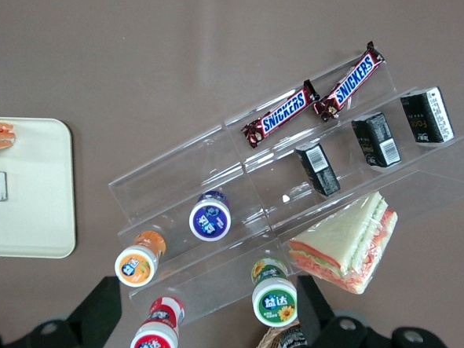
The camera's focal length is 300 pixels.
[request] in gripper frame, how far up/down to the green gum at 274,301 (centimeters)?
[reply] down: 11.8
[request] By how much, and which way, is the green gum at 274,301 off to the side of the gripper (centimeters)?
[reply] right: 6.0
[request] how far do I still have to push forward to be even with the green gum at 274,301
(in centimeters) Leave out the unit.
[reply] 18.2
